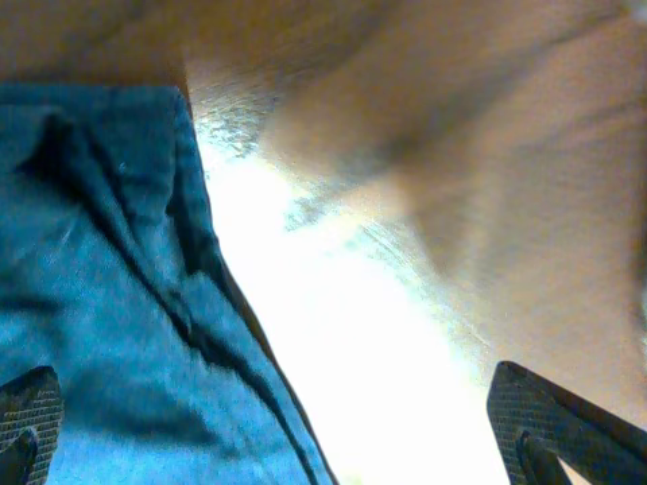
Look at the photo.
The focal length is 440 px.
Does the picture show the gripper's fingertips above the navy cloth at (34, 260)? no
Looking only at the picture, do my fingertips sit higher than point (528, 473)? yes
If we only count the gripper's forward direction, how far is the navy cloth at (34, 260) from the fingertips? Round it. approximately 2 centimetres
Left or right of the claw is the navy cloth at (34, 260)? left
